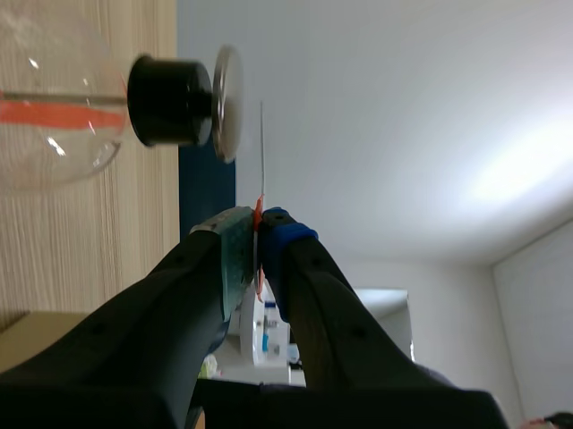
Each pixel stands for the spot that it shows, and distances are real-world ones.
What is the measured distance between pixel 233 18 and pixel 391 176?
104.1 centimetres

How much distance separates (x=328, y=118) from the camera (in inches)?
53.20

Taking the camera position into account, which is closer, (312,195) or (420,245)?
(312,195)

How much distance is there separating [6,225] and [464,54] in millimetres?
1215

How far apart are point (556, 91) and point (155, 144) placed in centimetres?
147.3

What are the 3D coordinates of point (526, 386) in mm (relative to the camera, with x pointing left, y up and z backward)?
(-1553, -1153, -2280)

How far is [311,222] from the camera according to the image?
86.51 inches

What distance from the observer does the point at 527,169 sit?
63.11 inches

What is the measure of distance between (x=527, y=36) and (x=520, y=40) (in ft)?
0.06

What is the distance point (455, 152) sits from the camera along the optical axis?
1.52 meters

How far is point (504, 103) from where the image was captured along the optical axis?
1.25 metres

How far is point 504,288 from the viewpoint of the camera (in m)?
2.56

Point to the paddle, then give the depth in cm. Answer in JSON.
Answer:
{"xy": [261, 152], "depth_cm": 156.3}

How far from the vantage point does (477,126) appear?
1.36m

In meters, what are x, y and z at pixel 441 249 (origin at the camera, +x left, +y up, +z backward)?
(-1.072, -0.268, -2.494)

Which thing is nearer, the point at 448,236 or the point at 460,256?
the point at 448,236

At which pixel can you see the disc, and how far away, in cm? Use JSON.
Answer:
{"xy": [226, 102], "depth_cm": 13.5}

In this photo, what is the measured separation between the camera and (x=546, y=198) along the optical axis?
5.982 feet

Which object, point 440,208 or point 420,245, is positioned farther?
point 420,245
